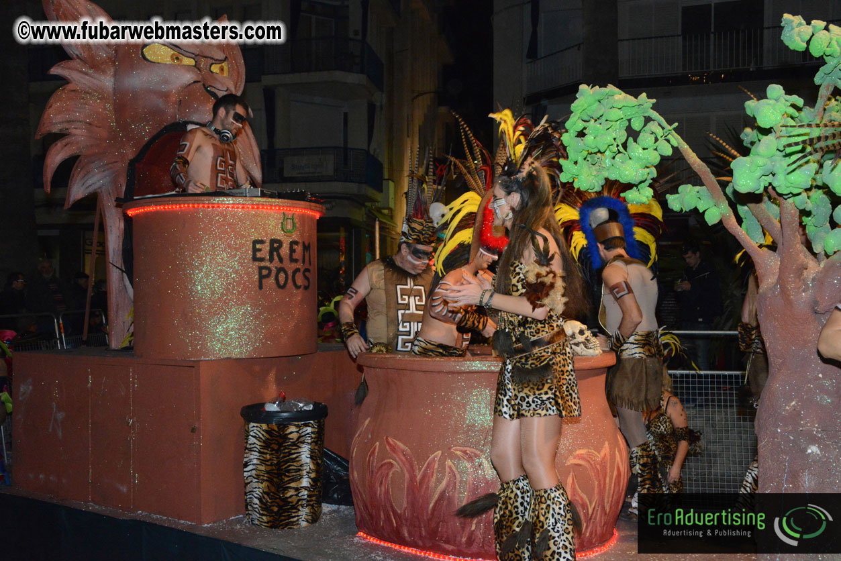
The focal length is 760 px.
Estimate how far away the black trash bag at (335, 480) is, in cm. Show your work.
Edge pixels: (332, 451), (332, 504)
Actual size ≈ 35.1 cm
Size in pixels = 504 − 451 = 53 px
Distance from the camera = focal length × actual size / size in pixels = 760 × 35.1 / 53 = 503.3 cm
